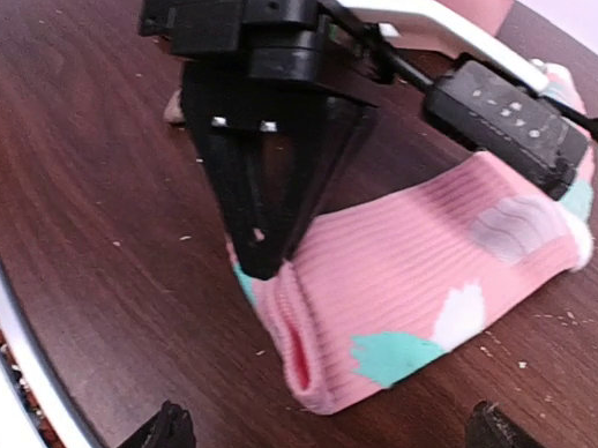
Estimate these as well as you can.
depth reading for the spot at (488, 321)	6.6 inches
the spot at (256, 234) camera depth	6.0 inches
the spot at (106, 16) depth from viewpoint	11.7 inches
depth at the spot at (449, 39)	4.0 inches
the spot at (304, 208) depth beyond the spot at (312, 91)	1.2 inches
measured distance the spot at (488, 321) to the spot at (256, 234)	4.5 inches
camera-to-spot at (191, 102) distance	5.3 inches
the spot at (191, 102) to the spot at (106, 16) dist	10.1 inches
